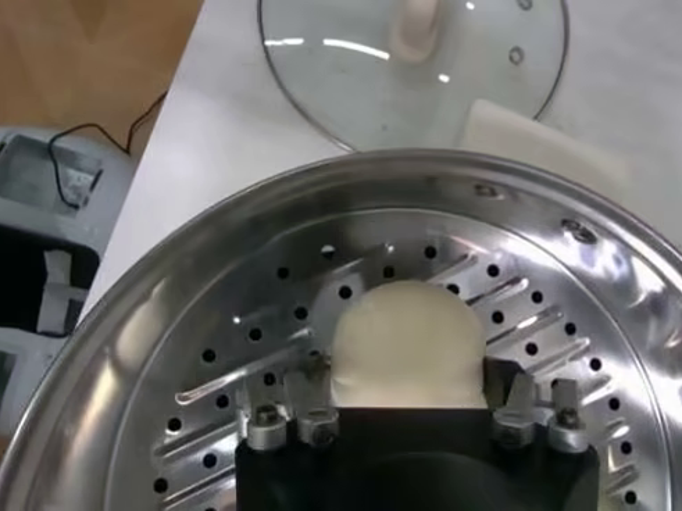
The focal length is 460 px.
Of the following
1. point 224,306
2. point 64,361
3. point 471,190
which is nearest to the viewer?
point 64,361

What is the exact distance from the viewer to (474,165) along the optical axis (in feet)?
0.632

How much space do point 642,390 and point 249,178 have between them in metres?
0.323

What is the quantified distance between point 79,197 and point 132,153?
0.816 ft

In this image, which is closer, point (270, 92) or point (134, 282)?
point (134, 282)

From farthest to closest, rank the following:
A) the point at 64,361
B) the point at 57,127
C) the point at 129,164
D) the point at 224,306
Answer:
the point at 57,127, the point at 129,164, the point at 224,306, the point at 64,361

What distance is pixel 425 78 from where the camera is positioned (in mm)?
405

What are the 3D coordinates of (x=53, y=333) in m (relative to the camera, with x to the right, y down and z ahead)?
(-0.515, 0.142, 0.860)

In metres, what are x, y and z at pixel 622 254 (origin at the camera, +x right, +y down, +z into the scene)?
(0.128, 0.000, 0.195)

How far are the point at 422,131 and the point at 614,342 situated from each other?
0.804 feet

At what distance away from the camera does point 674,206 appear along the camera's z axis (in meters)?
0.393

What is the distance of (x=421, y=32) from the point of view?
0.402 metres

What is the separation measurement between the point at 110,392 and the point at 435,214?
0.544 feet

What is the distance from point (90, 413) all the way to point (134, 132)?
3.623 ft

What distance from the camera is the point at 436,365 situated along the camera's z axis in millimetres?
218

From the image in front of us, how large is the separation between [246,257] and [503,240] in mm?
129

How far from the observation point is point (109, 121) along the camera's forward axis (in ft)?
3.793

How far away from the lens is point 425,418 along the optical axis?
159 mm

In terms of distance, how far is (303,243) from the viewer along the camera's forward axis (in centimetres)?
23.1

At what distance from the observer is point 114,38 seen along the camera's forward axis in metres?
1.185

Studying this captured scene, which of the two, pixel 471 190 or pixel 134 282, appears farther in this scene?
pixel 471 190

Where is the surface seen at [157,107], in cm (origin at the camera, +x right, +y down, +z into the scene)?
(-44.7, -36.3, 115.7)

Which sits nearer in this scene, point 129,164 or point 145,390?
point 145,390
